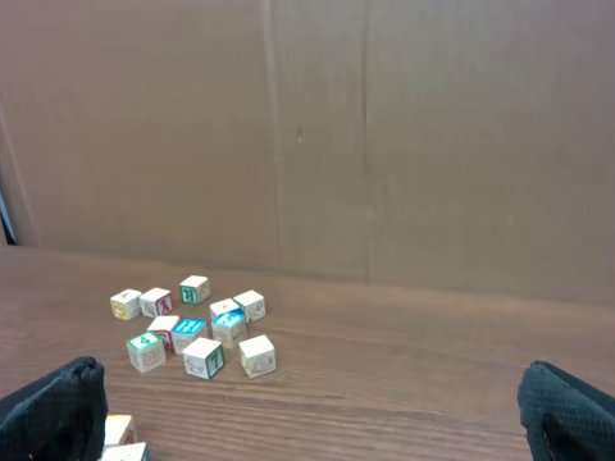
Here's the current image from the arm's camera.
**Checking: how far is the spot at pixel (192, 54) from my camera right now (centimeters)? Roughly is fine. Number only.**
65

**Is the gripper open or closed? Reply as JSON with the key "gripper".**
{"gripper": "open"}

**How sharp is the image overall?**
The image is a little soft, but the main objects can still be made out clearly.

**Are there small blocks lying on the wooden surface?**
Yes, there are.

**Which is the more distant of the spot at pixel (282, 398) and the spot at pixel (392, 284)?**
spot at pixel (392, 284)

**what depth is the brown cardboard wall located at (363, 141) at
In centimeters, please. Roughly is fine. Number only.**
58

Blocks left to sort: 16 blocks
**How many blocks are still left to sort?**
16 blocks

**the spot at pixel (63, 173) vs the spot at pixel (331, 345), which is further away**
spot at pixel (63, 173)

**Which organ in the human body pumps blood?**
The heart

